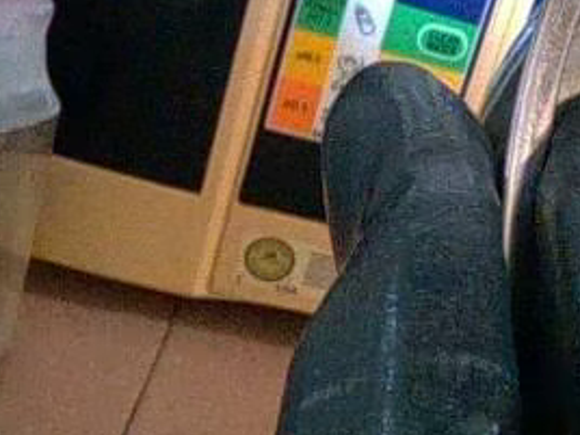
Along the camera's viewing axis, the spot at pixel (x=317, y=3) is 31.4 cm out.
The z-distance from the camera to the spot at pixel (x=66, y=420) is 31.5 cm.
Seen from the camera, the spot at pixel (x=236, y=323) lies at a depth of 38.9 cm.
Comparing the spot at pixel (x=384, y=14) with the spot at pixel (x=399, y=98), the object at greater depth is the spot at pixel (x=384, y=14).
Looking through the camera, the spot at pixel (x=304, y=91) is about 32.7 cm away.
